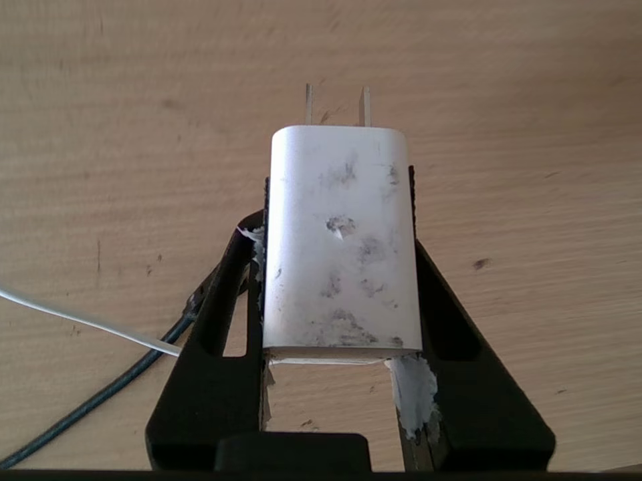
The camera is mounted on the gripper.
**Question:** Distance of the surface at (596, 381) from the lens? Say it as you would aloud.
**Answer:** Two hundred eighty-two millimetres.

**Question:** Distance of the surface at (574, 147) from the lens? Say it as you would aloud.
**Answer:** Two hundred sixty-one millimetres.

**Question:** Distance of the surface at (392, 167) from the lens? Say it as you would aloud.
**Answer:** Ninety-nine millimetres.

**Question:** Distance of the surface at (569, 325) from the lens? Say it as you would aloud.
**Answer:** Two hundred seventy-three millimetres.

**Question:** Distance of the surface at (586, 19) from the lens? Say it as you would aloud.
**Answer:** Two hundred forty-seven millimetres.

